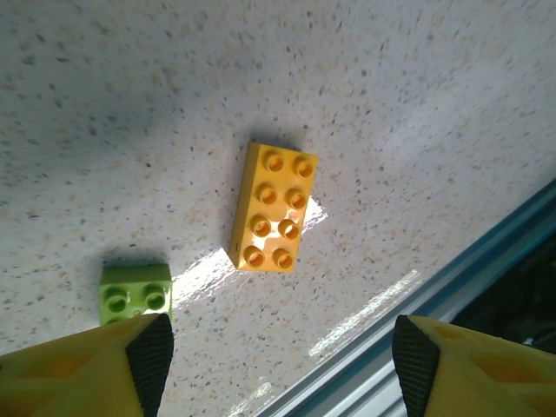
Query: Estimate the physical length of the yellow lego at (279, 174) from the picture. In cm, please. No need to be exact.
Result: 6
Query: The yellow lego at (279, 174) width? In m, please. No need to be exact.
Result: 0.03
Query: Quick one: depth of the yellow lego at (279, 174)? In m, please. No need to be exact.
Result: 0.17
